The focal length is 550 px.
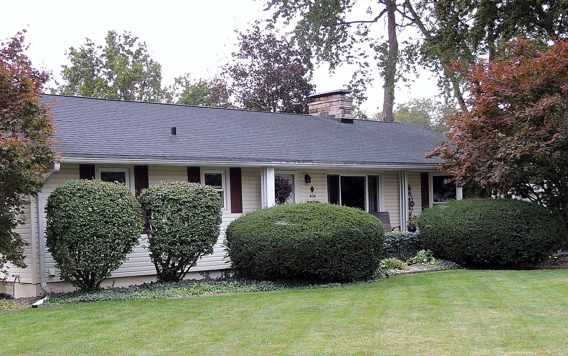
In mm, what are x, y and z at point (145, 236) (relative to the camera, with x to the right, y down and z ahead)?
(-2913, 1233, 11617)

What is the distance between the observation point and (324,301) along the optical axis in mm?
8453

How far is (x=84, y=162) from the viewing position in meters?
10.5

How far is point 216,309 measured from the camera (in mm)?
8039

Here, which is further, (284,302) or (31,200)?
(31,200)

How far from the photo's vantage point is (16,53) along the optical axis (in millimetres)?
9523

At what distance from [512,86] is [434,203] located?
441cm

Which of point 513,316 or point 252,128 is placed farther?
point 252,128

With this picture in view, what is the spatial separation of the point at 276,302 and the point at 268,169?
488cm

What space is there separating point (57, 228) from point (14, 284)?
8.77 feet

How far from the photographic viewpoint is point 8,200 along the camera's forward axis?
368 inches

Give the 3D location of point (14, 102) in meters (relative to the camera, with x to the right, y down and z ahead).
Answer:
(-4.49, -1.26, 9.16)

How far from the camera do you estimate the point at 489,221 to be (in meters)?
12.4

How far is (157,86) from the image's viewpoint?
1492 inches

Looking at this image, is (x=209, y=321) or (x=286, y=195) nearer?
(x=209, y=321)

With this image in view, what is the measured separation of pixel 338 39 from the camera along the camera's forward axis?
82.3 ft

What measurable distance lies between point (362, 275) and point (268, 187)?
3.28 meters

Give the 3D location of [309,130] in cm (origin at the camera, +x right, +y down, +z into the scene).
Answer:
(77, -142, 1652)

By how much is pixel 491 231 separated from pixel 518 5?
8.63m

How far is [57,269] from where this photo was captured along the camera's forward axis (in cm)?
1062

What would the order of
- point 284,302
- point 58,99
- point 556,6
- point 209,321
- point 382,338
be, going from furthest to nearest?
point 556,6
point 58,99
point 284,302
point 209,321
point 382,338

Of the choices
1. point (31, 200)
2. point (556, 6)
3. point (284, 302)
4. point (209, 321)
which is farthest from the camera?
point (556, 6)

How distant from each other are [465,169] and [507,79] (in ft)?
7.56
